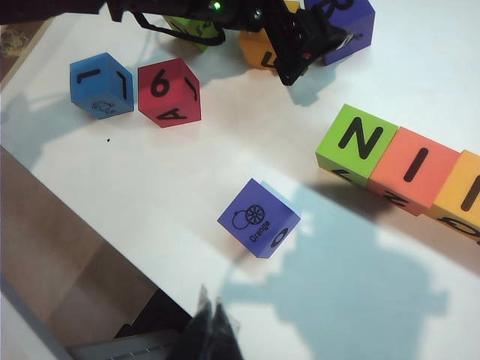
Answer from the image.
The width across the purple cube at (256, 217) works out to 2.4 inches.
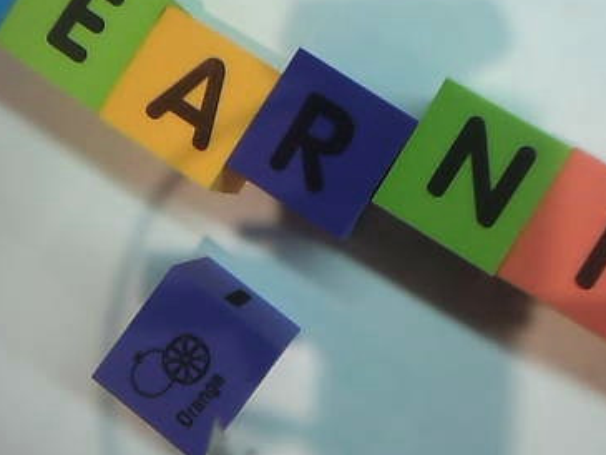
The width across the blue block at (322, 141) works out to 2.0 inches.
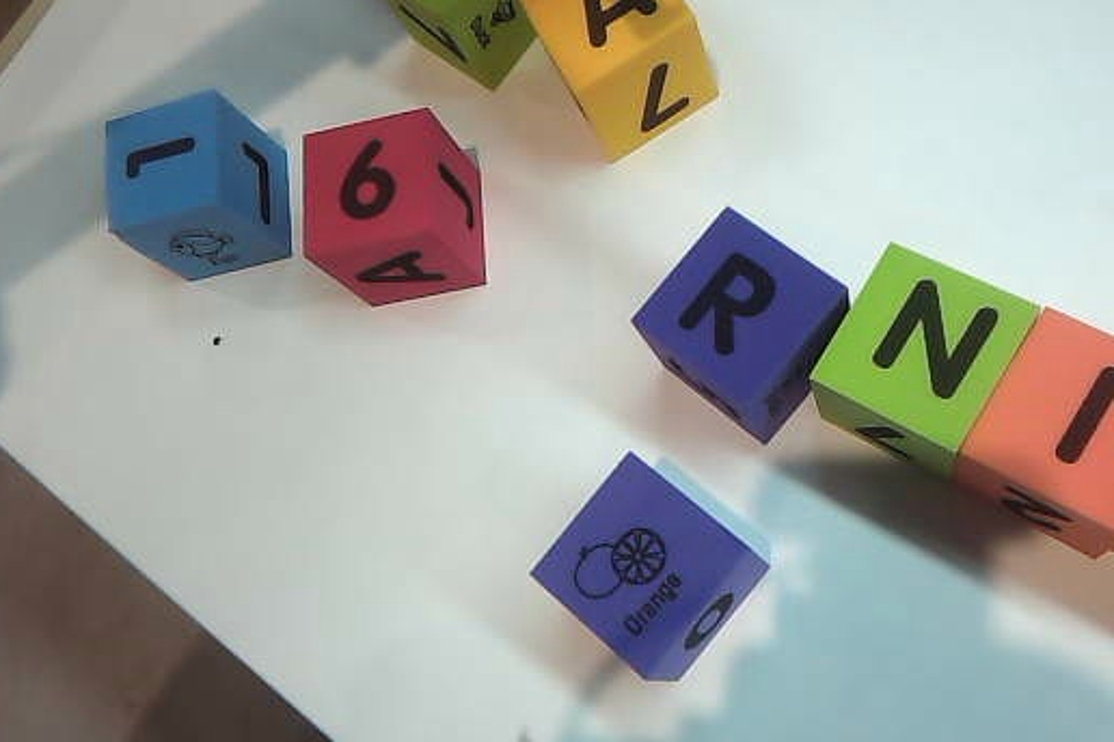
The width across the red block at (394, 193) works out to 2.8 inches.
